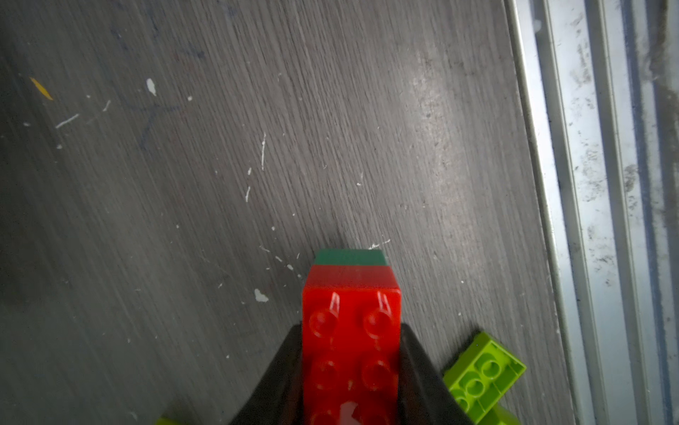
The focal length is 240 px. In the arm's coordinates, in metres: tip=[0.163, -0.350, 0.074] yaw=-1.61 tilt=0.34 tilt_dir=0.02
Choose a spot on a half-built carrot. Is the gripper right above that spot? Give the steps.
Half-built carrot: pixel (351, 294)
Spot straight below the gripper: (345, 339)
Gap right in the picture ≈ 0.003 m
Gap up in the picture ≈ 0.028 m
Picture right, in the arm's axes = (cos(yaw), sin(yaw)) = (cos(-1.61), sin(-1.61)) = (-0.039, -0.999)
Picture up, in the arm's axes = (-sin(yaw), cos(yaw)) = (0.999, -0.039)
Move = gap right × picture right + gap up × picture up = 0.003 × (-0.039, -0.999) + 0.028 × (0.999, -0.039) = (0.028, -0.004) m
Target = tip + move = (0.163, -0.350) + (0.028, -0.004) = (0.191, -0.354) m
Length of the move = √(0.028² + (-0.004)²) = 0.028 m
Lined up (within 0.02 m)? 0.028 ≥ 0.02, so no
